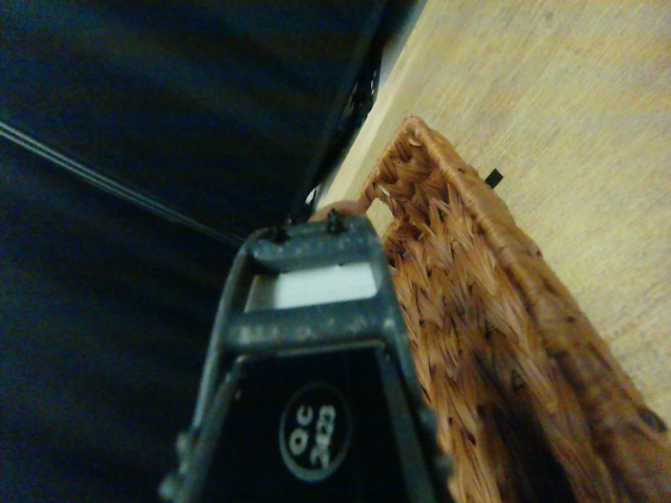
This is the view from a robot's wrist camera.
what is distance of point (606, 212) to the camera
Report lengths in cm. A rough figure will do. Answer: 15 cm from the camera.
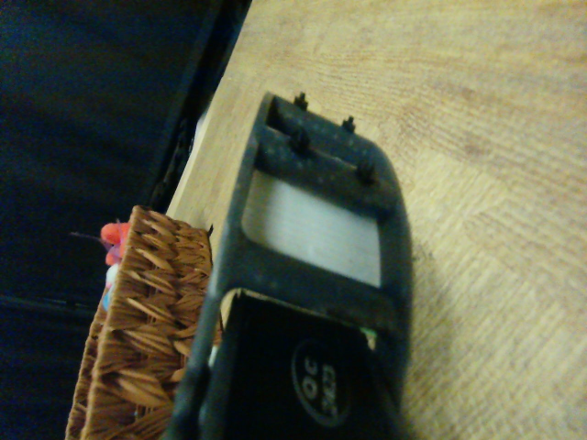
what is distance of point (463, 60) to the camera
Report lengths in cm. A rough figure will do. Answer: 12 cm from the camera.
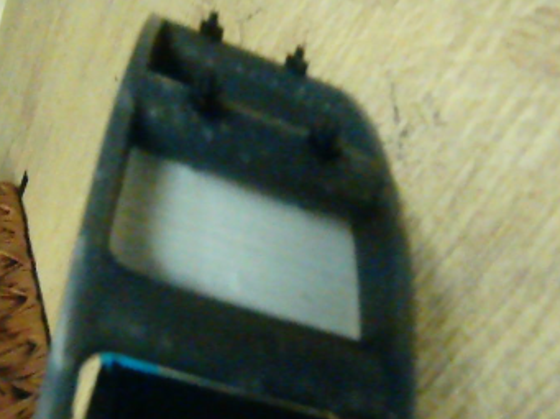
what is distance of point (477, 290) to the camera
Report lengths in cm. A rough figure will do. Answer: 9 cm from the camera.
